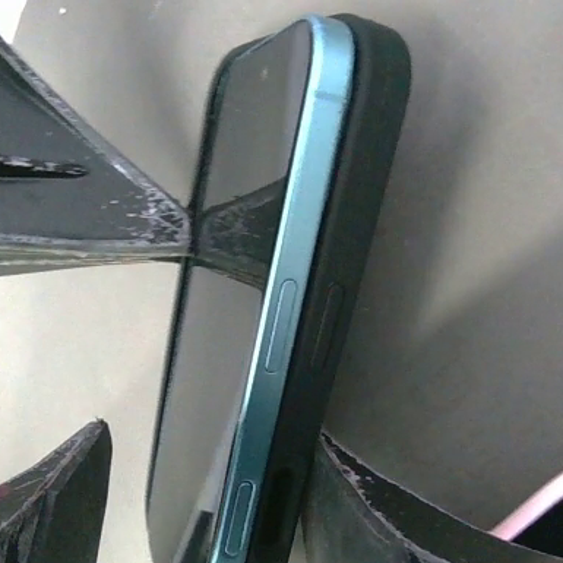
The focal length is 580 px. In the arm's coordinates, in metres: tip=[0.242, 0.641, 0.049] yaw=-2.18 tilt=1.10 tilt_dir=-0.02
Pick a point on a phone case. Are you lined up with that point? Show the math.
Phone case: pixel (382, 57)
Spot straight below the gripper: (203, 433)
Error right in the picture ≈ 0.059 m
Error up in the picture ≈ 0.071 m
Picture right, in the arm's axes = (cos(yaw), sin(yaw)) = (cos(-2.18), sin(-2.18)) = (-0.572, -0.820)
Picture up, in the arm's axes = (-sin(yaw), cos(yaw)) = (0.820, -0.572)
Move = error right * picture right + error up * picture up = 0.059 * (-0.572, -0.820) + 0.071 * (0.820, -0.572) = (0.024, -0.089) m
Goal = tip + move = (0.242, 0.641) + (0.024, -0.089) = (0.266, 0.552) m
Distance to move = sqrt(0.024^2 + (-0.089)^2) = 0.092 m
Lined up (within 0.02 m)? 0.092 >= 0.02, so no
